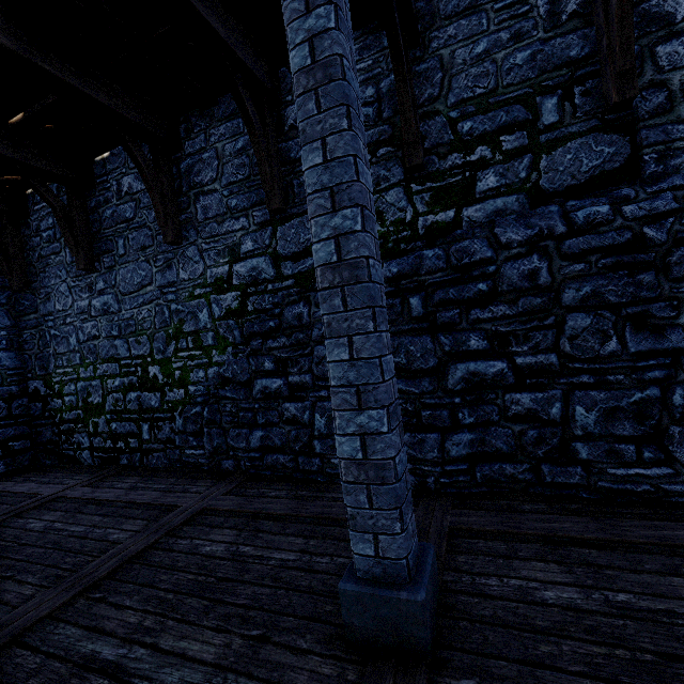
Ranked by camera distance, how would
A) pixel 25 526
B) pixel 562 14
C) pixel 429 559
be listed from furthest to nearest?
pixel 25 526, pixel 562 14, pixel 429 559

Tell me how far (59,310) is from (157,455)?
3.86m

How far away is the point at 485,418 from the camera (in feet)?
12.3

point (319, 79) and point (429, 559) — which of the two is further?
point (429, 559)

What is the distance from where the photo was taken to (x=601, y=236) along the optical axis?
3328 mm

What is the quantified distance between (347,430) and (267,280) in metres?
3.70

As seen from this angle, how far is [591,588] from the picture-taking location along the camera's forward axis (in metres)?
2.33

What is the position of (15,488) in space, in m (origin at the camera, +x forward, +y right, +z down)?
(6.04, -5.76, 2.59)

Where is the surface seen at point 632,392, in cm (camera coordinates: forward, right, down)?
(318, 270, 47)

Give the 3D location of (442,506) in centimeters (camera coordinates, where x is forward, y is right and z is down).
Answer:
(359, 106, 172)

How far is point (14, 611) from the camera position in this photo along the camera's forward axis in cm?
282

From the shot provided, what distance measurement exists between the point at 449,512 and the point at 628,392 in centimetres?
204

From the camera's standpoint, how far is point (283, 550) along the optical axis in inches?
127

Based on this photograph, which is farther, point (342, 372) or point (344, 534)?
point (344, 534)

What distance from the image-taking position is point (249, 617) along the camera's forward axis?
2.47 meters

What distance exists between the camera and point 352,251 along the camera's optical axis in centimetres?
206

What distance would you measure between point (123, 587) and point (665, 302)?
18.1ft

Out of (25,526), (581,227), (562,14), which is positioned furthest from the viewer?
(25,526)

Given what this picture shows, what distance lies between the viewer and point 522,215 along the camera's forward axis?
392cm

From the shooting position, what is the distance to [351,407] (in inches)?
83.4

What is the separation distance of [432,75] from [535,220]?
7.49 ft

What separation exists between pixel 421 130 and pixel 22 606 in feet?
20.7
